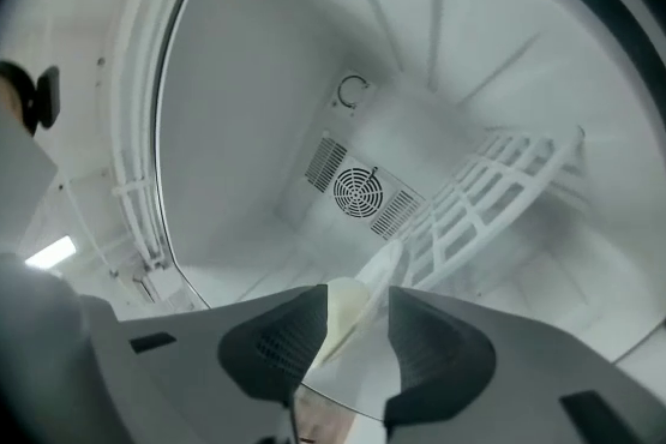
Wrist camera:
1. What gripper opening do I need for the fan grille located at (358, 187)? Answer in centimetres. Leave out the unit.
7.9
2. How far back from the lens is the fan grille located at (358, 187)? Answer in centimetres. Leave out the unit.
27.2
